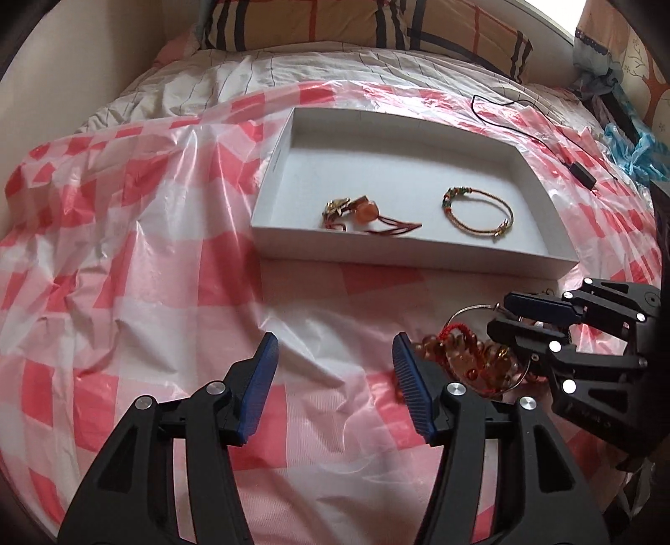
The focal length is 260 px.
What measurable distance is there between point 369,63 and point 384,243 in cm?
62.2

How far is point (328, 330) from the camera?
159 millimetres

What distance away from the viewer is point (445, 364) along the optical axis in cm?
13.7

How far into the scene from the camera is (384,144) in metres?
0.261

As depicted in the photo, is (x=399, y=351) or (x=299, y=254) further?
(x=299, y=254)

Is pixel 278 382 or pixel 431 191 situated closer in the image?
pixel 278 382

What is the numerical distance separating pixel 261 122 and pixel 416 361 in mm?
347

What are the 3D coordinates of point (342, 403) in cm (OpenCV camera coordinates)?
(0.5, 7.1, 12.8)

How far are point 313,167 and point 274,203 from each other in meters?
0.061

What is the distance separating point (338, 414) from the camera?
4.83 inches

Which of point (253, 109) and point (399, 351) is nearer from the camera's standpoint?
point (399, 351)

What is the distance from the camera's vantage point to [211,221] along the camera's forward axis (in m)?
0.188

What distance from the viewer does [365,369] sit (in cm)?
14.9

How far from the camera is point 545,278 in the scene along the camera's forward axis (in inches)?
7.32

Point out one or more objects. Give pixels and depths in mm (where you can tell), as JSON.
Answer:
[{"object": "striped pillow", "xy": [356, 21]}, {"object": "white tray", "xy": [418, 258], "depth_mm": 175}, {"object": "adapter", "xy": [582, 174]}, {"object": "orange stone", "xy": [364, 211], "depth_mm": 196}]

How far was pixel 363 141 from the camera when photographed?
26.2 cm

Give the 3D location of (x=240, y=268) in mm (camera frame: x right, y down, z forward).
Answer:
(-64, -3, 173)

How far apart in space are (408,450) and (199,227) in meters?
0.211
